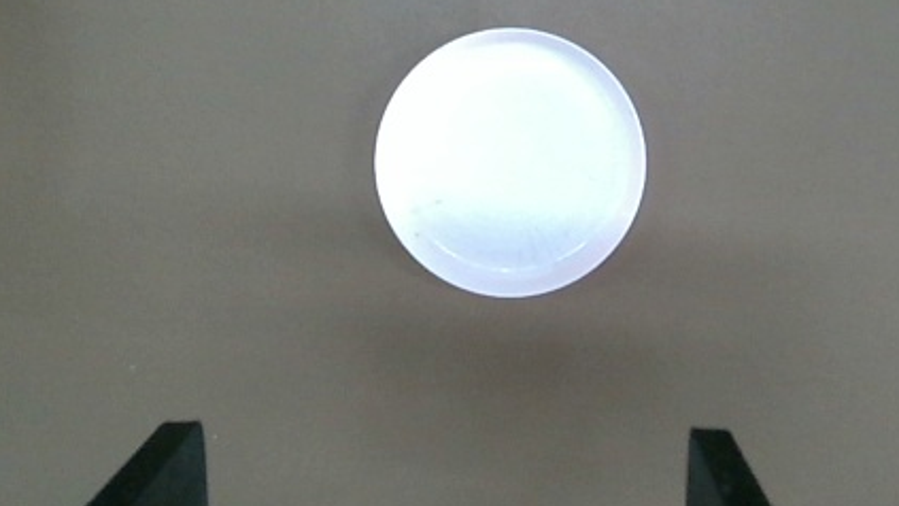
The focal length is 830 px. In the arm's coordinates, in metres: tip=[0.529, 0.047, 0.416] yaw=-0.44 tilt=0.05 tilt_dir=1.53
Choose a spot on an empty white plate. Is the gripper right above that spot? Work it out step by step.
Empty white plate: pixel (509, 164)
Going straight down, the gripper lands at: (499, 191)
Gap right in the image ≈ 0.007 m
Gap up in the image ≈ 0.019 m
Image right, in the arm's axes = (cos(yaw), sin(yaw)) = (cos(-0.44), sin(-0.44)) = (0.905, -0.426)
Image up, in the arm's axes = (-sin(yaw), cos(yaw)) = (0.426, 0.905)
Move = gap right × image right + gap up × image up = 0.007 × (0.905, -0.426) + 0.019 × (0.426, 0.905) = (0.014, 0.014) m
Target = tip + move = (0.529, 0.047) + (0.014, 0.014) = (0.543, 0.061) m
Length of the move = √(0.014² + 0.014²) = 0.01980 m
Lined up (within 0.02 m)? 0.01980 < 0.02, so yes
